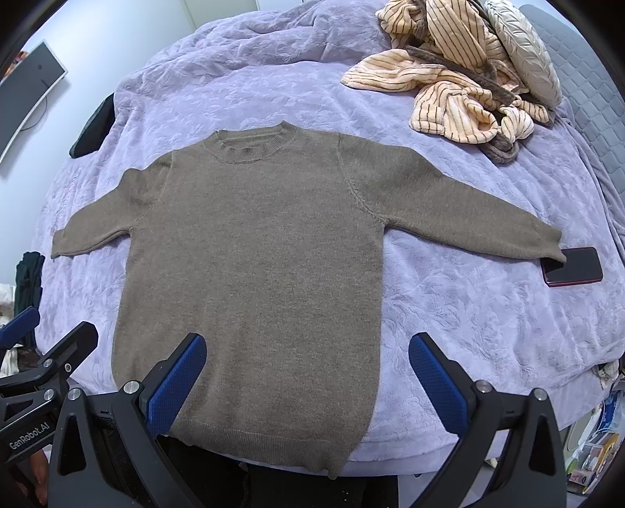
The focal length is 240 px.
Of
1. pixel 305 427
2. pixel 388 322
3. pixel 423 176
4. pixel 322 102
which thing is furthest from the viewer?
pixel 322 102

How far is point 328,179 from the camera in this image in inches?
13.03

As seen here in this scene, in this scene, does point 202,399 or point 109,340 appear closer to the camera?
point 202,399

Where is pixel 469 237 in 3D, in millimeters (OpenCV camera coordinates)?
(227, -41, 281)

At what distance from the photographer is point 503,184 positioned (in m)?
0.310

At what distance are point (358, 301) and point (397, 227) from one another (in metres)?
0.113

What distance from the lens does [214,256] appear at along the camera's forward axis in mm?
305

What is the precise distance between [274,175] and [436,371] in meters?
0.332

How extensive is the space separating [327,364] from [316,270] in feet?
0.357

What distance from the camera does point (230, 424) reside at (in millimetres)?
225

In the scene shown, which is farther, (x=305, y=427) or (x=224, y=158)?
(x=224, y=158)

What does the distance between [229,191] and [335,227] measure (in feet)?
0.555

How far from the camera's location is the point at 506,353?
23.0 cm

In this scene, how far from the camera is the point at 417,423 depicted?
0.726 ft

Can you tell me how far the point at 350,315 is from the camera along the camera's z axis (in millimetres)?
263

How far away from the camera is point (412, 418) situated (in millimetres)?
224

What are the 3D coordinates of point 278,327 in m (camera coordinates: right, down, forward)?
(-0.033, 0.069, 0.264)
